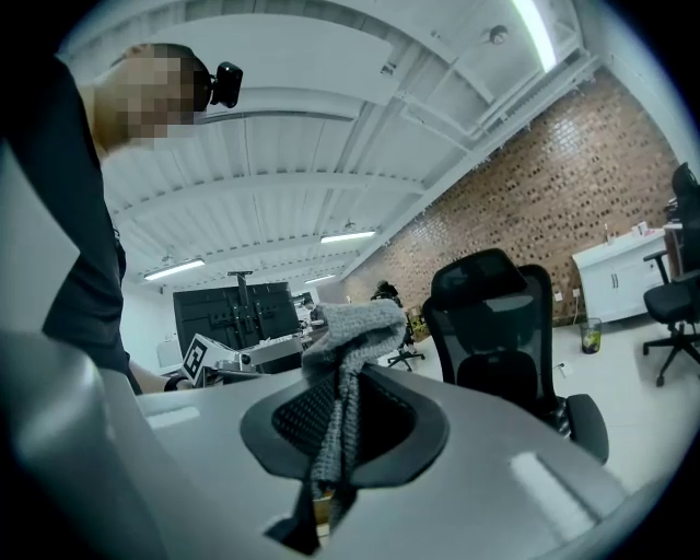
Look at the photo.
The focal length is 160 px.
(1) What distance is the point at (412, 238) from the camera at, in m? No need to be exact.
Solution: About 3.32 metres.
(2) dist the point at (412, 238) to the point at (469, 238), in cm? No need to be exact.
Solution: approx 123 centimetres
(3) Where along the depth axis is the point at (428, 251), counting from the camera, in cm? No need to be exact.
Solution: 304 centimetres, roughly.
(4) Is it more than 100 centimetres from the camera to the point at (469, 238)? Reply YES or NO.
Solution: YES
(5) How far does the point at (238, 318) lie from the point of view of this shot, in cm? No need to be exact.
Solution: The point at (238, 318) sits about 129 centimetres away.
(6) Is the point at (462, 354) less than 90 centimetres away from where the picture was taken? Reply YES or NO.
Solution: YES
